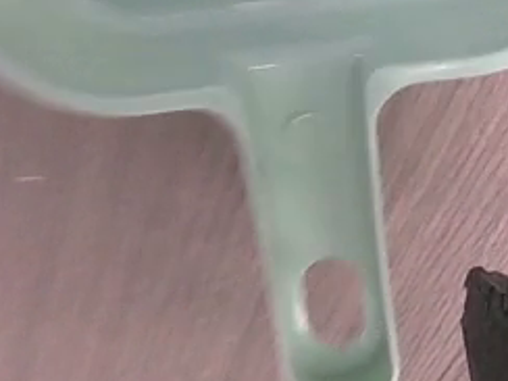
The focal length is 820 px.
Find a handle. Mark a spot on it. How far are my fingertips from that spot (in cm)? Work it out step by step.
Where the fingertips would meet: at (225, 281), depth: about 14.9 cm
Handle: at (309, 119), depth: about 20.2 cm
Ahead = object depth - fingertip depth = 20.2 - 14.9 = 5.3 cm
Right of the fingertips: about 2.0 cm
Down from the fingertips: about -3.3 cm
Total distance = sqrt(ahead^2 + right^2 + down^2) = sqrt(5.3^2 + 2.0^2 + (-3.3)^2) = 6.6 cm
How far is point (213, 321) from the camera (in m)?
0.244
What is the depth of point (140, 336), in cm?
24.9
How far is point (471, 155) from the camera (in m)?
0.206
